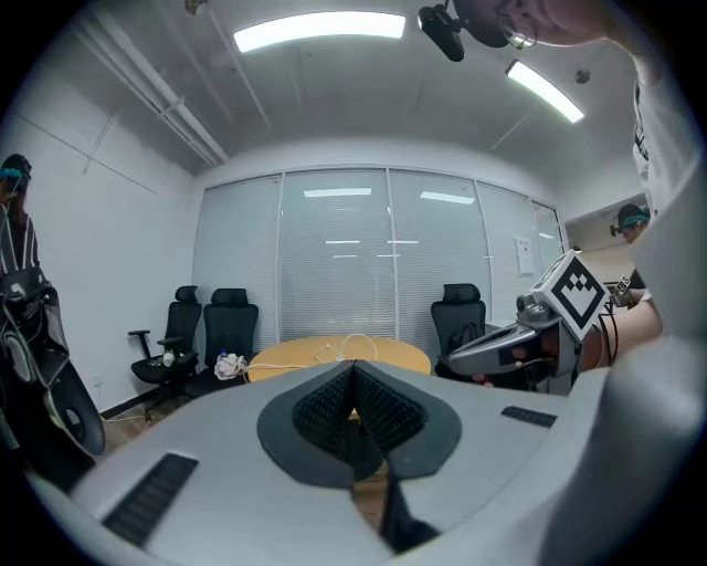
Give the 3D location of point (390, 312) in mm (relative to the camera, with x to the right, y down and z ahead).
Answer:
(335, 290, 1441)

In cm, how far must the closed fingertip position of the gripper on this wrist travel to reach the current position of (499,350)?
14.9

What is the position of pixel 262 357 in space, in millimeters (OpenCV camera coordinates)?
(-519, 449, 838)

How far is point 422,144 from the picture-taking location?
61.67 inches

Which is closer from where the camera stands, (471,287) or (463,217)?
(471,287)

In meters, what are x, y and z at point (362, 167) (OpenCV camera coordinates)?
(0.104, -1.152, 1.516)

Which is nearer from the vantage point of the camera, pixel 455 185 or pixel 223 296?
pixel 223 296

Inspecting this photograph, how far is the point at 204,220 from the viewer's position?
4.854ft

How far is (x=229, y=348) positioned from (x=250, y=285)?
60.6 centimetres

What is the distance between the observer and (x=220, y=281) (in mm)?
1443

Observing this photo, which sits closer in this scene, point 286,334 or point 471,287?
point 471,287

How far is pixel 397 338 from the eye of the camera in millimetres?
1414

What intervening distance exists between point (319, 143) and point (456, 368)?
2201mm

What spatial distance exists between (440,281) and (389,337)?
70.8 centimetres

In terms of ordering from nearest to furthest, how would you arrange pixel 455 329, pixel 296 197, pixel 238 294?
1. pixel 455 329
2. pixel 238 294
3. pixel 296 197

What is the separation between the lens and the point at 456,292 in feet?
4.08

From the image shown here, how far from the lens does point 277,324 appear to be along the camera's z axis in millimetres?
1417

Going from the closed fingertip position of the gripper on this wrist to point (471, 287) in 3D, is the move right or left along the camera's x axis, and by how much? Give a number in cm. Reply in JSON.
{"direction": "right", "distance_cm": 99.3}

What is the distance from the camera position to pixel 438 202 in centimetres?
151.9

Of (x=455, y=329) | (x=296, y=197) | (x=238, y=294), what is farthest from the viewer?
(x=296, y=197)

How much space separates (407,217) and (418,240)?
0.25 m

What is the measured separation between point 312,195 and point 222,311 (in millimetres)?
1386

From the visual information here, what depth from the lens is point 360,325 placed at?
4.701ft

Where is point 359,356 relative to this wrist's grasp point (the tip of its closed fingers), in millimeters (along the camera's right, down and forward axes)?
(31, 388, 794)

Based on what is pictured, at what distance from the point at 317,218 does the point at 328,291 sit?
2.271 ft

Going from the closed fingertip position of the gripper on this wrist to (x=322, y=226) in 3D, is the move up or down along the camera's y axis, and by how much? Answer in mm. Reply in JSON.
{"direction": "up", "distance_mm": 552}

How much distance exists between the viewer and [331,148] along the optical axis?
5.062 ft
